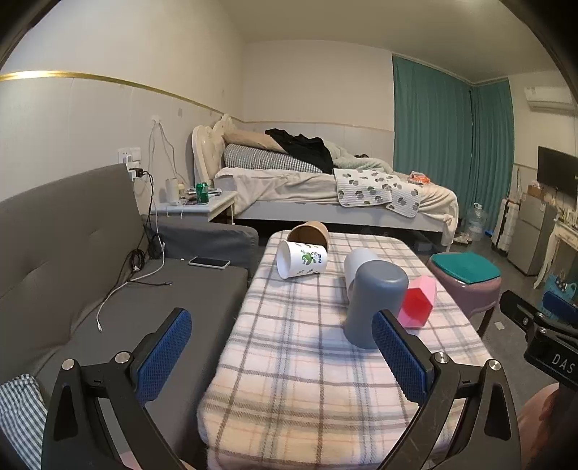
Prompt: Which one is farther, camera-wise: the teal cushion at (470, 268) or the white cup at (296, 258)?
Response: That's the teal cushion.

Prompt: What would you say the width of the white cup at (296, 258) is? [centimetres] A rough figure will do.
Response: About 6 centimetres, judging by the image.

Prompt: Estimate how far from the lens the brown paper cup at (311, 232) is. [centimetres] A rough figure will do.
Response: About 46 centimetres.

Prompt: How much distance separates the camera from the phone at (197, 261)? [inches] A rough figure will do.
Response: It's about 34 inches away.

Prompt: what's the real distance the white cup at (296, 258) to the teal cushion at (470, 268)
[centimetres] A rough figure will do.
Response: I'd say 61 centimetres.

